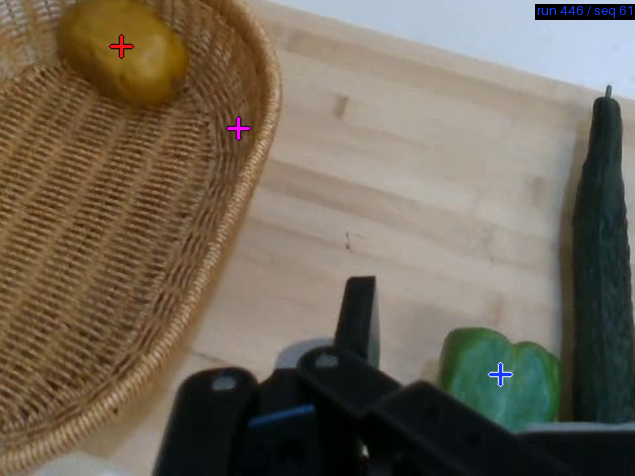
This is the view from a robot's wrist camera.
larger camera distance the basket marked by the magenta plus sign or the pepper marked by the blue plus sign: basket
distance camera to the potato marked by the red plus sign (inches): 20
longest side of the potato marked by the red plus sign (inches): 4
